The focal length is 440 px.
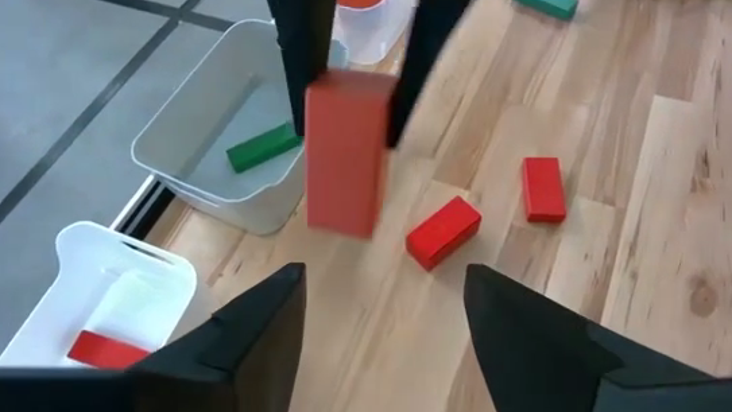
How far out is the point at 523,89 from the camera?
0.47 m

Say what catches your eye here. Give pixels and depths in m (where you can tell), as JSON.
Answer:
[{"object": "coral orange-red oblong block", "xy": [347, 154]}, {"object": "green block", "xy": [259, 146], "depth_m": 0.446}, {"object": "red block", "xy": [109, 349], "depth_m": 0.359}]

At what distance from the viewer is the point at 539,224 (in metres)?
0.39

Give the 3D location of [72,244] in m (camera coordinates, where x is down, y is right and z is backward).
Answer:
(0.032, -0.243, -0.350)

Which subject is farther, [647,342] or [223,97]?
[223,97]

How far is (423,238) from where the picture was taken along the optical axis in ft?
1.18

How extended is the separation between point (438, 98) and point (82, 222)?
0.36 m

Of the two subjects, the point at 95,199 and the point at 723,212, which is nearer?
the point at 723,212

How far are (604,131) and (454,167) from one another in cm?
14.9

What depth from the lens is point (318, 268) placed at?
384 millimetres

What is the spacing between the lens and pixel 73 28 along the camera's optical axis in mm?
2100

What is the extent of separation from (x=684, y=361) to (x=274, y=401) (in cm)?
35.5

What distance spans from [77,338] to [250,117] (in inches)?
10.65

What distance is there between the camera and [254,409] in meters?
0.06

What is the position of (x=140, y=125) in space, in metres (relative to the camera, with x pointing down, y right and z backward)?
(-0.319, -0.896, -1.704)

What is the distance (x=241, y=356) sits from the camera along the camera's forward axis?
61mm

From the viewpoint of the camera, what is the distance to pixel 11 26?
85.13 inches

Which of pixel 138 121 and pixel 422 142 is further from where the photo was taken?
pixel 138 121
